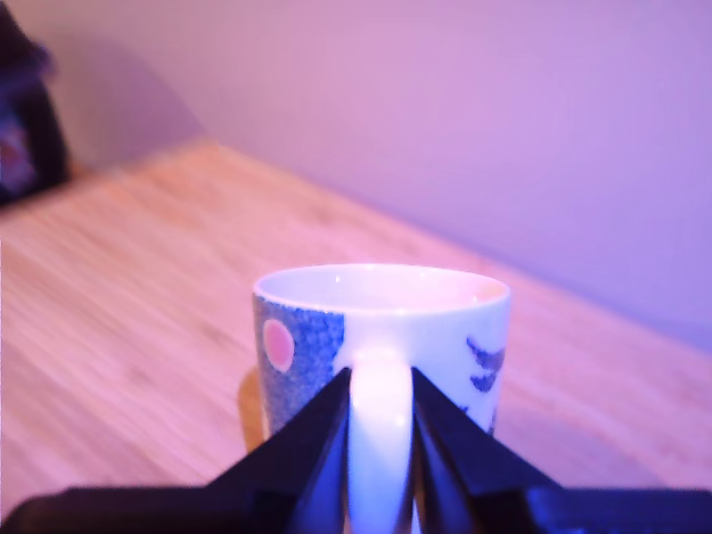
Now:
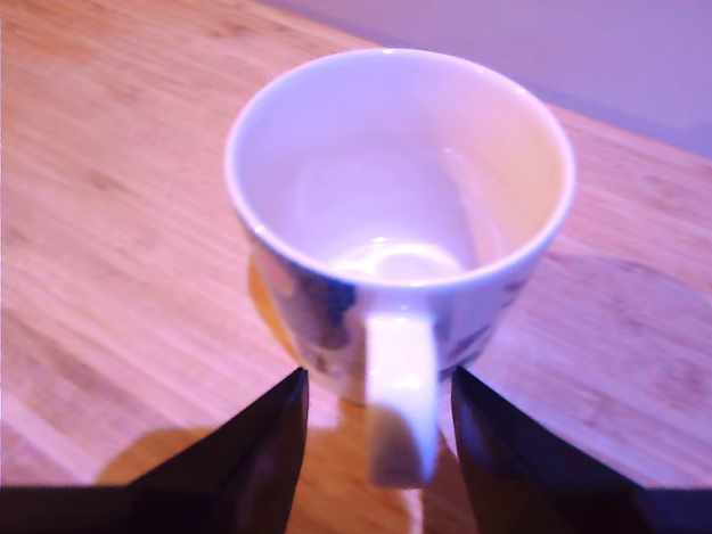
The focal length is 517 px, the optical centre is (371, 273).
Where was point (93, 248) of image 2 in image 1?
[206, 391]
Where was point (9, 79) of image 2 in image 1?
[138, 239]
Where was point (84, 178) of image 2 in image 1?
[200, 329]
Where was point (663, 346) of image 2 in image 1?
hidden
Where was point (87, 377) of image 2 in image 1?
hidden
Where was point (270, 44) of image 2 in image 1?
[349, 232]
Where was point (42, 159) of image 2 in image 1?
[165, 310]
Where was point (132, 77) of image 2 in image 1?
[239, 249]
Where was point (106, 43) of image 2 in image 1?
[218, 219]
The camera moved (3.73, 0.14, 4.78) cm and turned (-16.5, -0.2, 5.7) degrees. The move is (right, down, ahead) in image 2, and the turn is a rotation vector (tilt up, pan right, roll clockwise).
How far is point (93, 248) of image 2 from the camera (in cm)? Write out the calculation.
In image 1: (206, 391)
Lens distortion: small
Without the rotation = (206, 391) rotated by (16.5, 0.2, -5.7) degrees = (217, 255)
Shift in x = 217 - 93 = 124 px
Pixels from centre = 217 - 371 = -154 px
Depth = (focal length · move right - pixels from centre · move ahead) / shift = (517 · 3.73 - (-154) · 4.78) / 124 = (1928.41 - (-736.12)) / 124 = 2664.53 / 124 = 21.5 cm
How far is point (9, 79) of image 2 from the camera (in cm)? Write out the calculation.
In image 1: (138, 239)
Lens distortion: small
Without the rotation = (138, 239) rotated by (16.5, 0.2, -5.7) degrees = (117, 108)
Shift in x = 117 - 9 = 108 px
Pixels from centre = 117 - 371 = -254 px
Depth = (focal length · move right - pixels from centre · move ahead) / shift = (517 · 3.73 - (-254) · 4.78) / 108 = (1928.41 - (-1214.12)) / 108 = 3142.53 / 108 = 29.1 cm
